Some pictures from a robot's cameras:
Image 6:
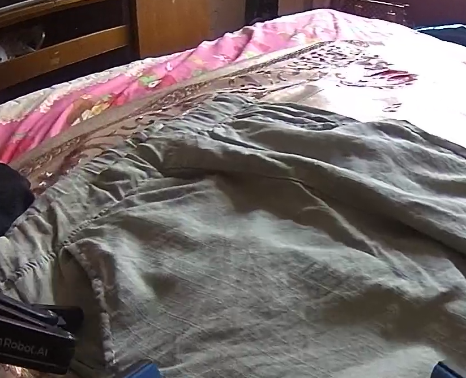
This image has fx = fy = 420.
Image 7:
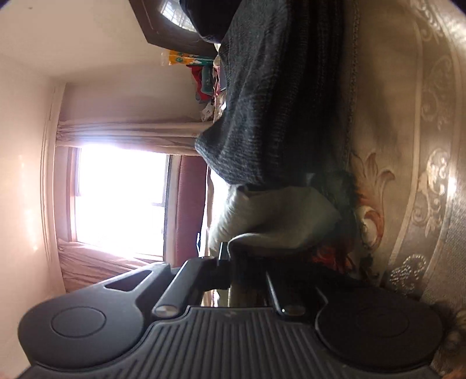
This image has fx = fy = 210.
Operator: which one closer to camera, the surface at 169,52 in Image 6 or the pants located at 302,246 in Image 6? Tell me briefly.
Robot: Looks like the pants located at 302,246 in Image 6.
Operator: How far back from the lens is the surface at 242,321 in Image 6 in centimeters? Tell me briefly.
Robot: About 20.3cm from the camera.
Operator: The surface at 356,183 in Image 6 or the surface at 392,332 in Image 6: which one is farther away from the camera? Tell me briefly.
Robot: The surface at 356,183 in Image 6, I'd say.
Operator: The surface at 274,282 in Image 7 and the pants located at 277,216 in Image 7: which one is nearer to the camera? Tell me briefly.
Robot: The surface at 274,282 in Image 7.
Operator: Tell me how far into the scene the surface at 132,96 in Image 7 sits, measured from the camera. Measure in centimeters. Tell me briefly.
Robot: The depth is 195.5cm.
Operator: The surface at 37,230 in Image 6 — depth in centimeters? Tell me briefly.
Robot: Roughly 28.5cm.
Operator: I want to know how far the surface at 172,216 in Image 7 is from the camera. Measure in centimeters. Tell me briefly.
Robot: I'd say 236.7cm.
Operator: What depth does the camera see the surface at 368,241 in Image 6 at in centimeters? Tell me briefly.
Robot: Somewhere near 25.0cm.
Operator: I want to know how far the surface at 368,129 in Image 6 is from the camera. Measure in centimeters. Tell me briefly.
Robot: About 38.6cm.
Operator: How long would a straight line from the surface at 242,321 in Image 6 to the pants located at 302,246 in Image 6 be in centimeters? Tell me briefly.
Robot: Just about 6.4cm.
